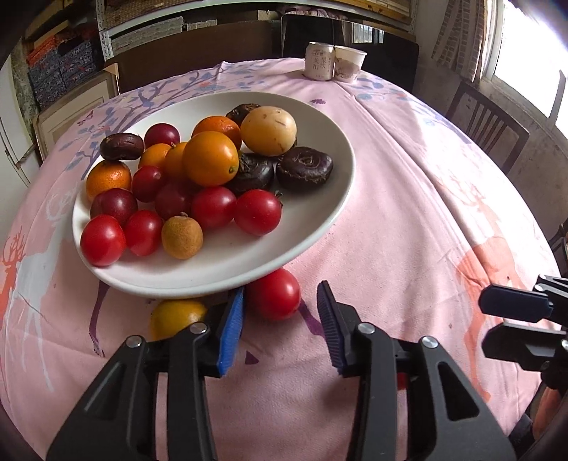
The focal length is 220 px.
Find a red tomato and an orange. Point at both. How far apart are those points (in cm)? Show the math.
Red tomato: at (275, 294), depth ≈ 11.0 cm
Orange: at (176, 317), depth ≈ 9.0 cm
Offset across the image ≈ 4.8 cm
Depth offset = 11.0 − 9.0 = 2.0 cm
Total distance = √(offset across the image² + depth offset²) = √(4.8² + 2.0²) = 5.2 cm
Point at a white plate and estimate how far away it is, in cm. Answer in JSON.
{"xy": [319, 227], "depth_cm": 11.9}
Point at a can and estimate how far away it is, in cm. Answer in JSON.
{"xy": [317, 60], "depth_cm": 35.4}
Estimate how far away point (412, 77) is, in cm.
101.0
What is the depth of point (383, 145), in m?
0.237
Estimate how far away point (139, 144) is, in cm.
14.3
